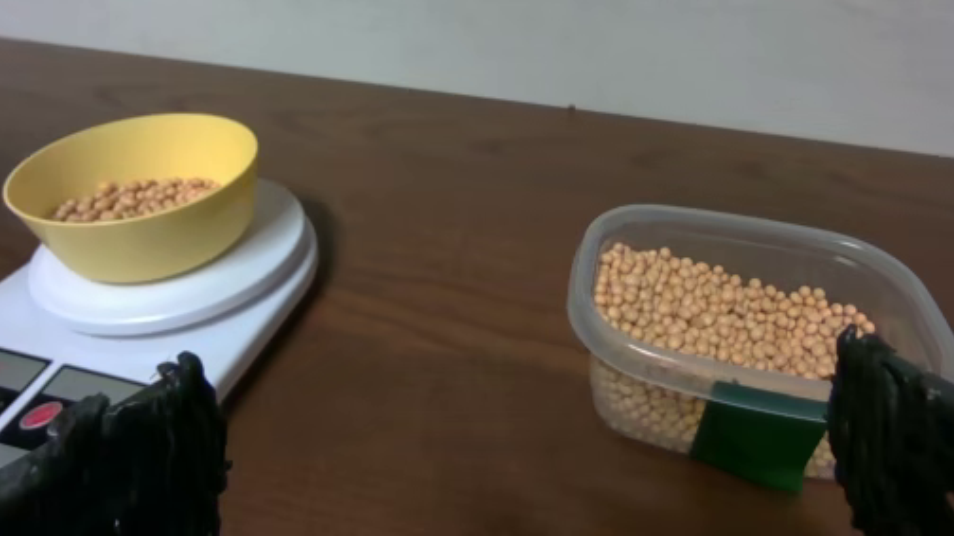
Would moving the gripper 0.08 m in its pointing direction leave it still before the tub seen at column 894, row 281?
Yes
Distance between end-effector fingertips and the bowl seen at column 137, row 243?
0.253 m
Please say if the scale seen at column 194, row 309 is on the left or right of the tool.
Left
Please estimate how far the green label seen at column 761, row 432 lies ahead of the gripper tips along its pointing axis.
0.114 m
how much to move the arm left or right and up or down so it lines up with the green label seen at column 761, row 432
Right by 0.102 m / down by 0.120 m
